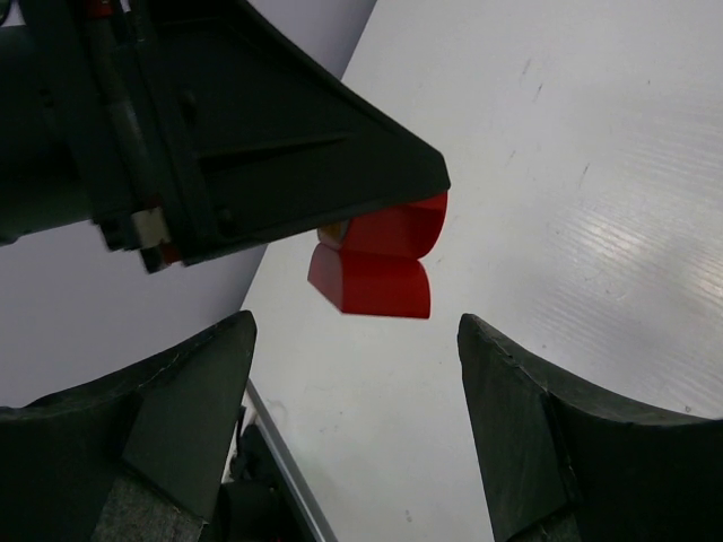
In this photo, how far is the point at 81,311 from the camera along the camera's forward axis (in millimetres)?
579

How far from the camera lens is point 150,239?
103 millimetres

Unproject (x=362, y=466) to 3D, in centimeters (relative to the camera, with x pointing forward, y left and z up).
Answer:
(40.4, 0.8, -18.1)

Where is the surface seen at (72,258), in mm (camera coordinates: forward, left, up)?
(546, 370, 13)

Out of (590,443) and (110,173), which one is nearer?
(590,443)

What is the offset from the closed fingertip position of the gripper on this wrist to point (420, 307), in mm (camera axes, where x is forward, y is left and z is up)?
(2, -22, 5)

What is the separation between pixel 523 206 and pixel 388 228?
0.221 meters

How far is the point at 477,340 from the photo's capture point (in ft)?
0.400

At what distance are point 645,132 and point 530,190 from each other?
81 mm

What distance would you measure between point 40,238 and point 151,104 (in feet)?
1.777

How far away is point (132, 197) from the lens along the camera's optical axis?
0.100m

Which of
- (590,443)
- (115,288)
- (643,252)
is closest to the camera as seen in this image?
(590,443)

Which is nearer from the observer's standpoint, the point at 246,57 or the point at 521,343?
the point at 246,57

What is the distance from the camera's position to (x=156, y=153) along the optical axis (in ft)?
0.316

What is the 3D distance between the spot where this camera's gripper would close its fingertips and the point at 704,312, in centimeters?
20.7

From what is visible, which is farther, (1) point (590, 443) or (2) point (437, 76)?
(2) point (437, 76)

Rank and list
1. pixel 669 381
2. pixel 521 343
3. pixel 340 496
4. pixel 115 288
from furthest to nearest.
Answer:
1. pixel 115 288
2. pixel 340 496
3. pixel 521 343
4. pixel 669 381

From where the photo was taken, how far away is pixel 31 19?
9.5 centimetres

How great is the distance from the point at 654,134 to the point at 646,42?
0.068m

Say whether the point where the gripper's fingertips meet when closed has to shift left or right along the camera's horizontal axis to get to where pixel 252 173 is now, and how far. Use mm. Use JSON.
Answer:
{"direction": "left", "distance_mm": 25}

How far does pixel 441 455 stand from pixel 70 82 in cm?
33.2

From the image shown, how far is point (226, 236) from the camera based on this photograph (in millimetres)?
108

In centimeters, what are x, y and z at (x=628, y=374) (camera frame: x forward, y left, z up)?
(25.9, -15.2, -6.2)

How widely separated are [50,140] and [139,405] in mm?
69

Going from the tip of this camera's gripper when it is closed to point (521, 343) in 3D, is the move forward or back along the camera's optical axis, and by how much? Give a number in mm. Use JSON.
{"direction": "forward", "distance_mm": 164}

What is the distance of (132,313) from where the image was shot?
617mm

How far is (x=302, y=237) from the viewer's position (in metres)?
0.564
